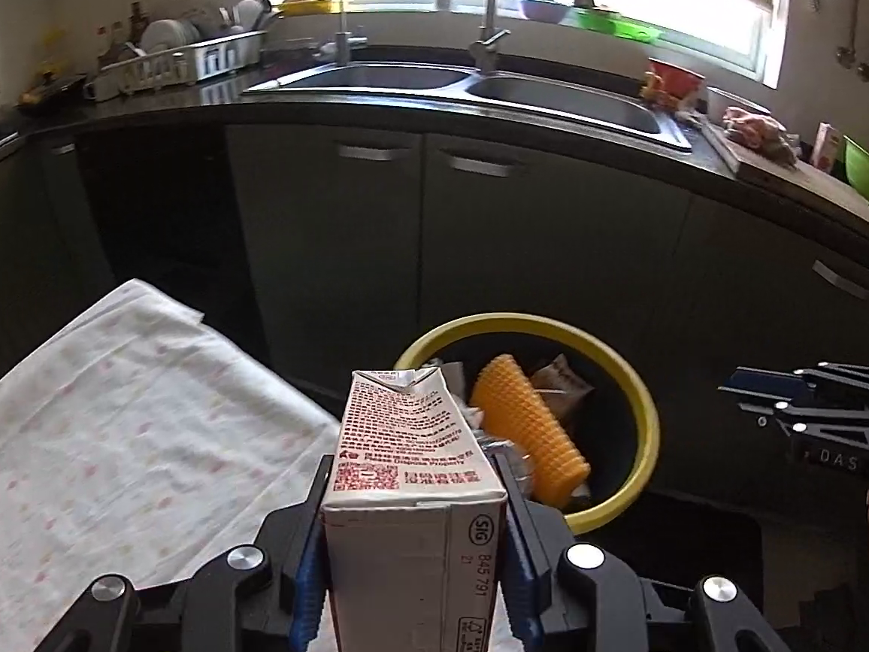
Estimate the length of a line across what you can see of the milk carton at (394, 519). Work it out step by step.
Real size: about 3.5 cm
Edge pixels: (323, 522), (505, 516)
Size in the image = sqrt((505 - 323)^2 + (522 - 516)^2) = 182 px
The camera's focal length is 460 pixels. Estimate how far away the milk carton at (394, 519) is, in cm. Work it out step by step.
Distance = focal length * real size / size in the image = 460 * 3.5 / 182 = 8.8 cm
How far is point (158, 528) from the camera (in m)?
0.229
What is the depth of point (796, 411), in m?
0.169
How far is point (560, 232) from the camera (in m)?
0.654
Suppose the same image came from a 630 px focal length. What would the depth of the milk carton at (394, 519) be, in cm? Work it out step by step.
Distance = focal length * real size / size in the image = 630 * 3.5 / 182 = 12.1 cm
